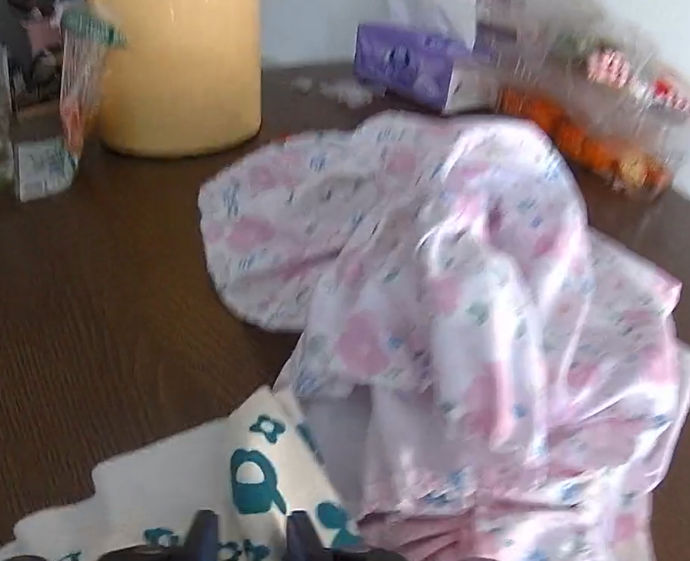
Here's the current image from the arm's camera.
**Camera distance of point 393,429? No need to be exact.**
Roughly 0.20 m.

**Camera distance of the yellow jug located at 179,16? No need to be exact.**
Roughly 0.37 m.

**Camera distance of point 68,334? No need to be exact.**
Roughly 0.27 m.

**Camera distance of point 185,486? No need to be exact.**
Roughly 0.19 m.

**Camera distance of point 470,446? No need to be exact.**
Roughly 0.18 m.

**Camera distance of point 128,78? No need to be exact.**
Roughly 0.39 m.

